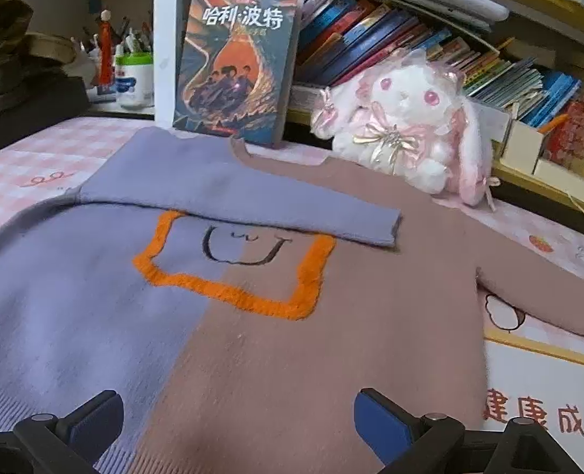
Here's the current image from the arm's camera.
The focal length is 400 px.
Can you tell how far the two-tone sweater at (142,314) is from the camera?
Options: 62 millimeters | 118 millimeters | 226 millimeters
226 millimeters
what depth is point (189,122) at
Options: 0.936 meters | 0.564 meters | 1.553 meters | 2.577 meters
0.564 meters
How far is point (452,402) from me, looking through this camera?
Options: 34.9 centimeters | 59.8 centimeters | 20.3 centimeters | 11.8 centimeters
20.3 centimeters
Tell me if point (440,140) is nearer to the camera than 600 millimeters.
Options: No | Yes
Yes
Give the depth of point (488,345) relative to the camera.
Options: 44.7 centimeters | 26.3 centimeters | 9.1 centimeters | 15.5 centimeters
26.3 centimeters
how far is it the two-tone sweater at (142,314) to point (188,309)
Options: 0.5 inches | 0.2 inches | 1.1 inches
1.1 inches
